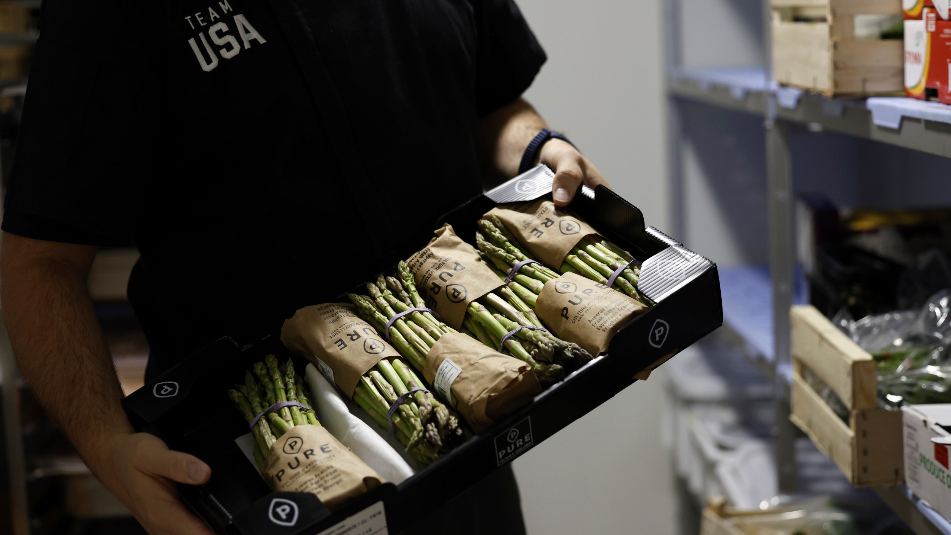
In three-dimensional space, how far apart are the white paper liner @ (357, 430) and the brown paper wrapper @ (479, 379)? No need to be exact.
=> about 0.2 m
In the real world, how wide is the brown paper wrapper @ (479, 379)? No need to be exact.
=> about 0.1 m
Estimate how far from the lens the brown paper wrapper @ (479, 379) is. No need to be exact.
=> about 1.4 m
